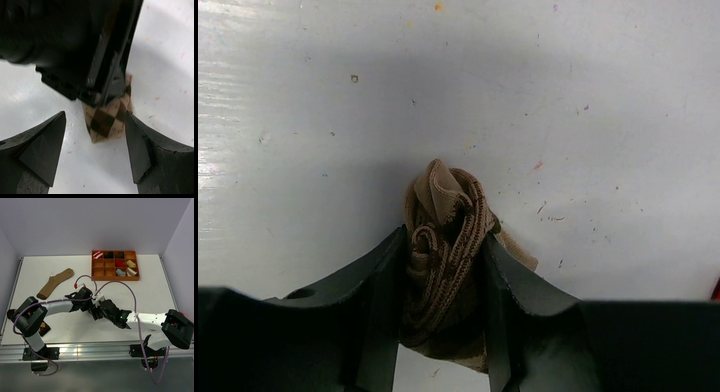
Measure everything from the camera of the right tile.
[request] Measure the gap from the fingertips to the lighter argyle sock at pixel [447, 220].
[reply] ~19 millimeters
